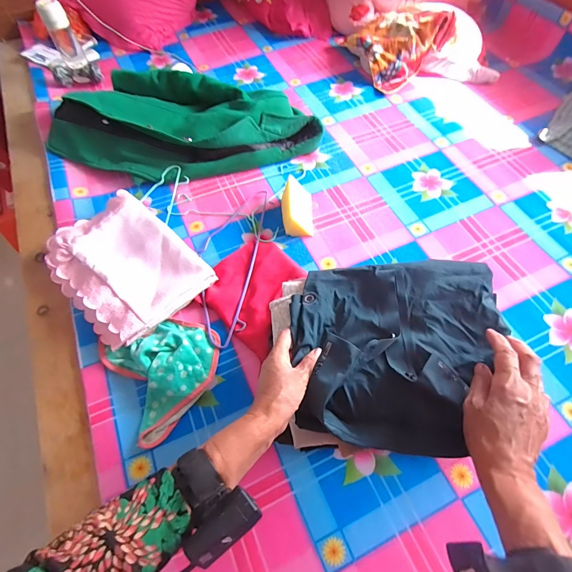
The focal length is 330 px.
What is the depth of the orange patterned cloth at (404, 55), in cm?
111.3
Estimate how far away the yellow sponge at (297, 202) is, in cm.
82.7
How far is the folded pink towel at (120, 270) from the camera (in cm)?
73.5
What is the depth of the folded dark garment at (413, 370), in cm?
43.9
